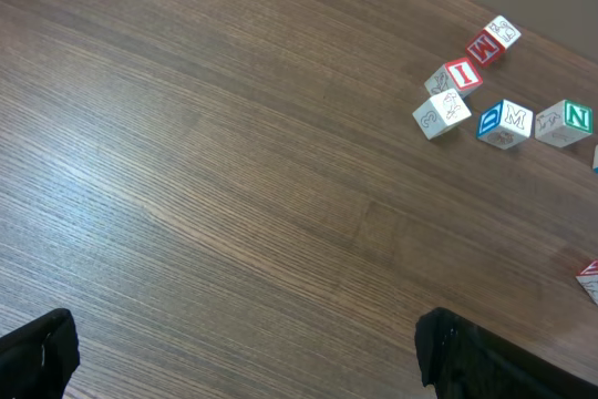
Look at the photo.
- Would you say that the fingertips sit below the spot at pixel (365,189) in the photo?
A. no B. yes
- B
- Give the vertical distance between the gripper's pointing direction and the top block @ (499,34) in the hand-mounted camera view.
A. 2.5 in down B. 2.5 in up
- B
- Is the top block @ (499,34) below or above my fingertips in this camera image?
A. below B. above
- B
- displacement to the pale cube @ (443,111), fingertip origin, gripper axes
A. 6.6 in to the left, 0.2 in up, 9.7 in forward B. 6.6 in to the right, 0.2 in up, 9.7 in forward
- B
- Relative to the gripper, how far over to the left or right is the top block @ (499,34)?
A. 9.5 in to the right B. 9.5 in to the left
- A
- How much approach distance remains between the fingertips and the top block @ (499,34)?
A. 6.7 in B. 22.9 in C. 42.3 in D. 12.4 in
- D
